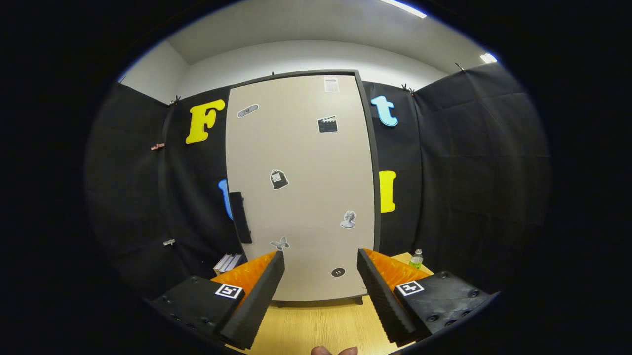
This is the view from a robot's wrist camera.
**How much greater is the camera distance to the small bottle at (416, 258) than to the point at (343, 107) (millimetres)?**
201

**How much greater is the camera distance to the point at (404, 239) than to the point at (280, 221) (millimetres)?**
741

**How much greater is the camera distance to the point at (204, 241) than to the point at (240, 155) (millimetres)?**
382

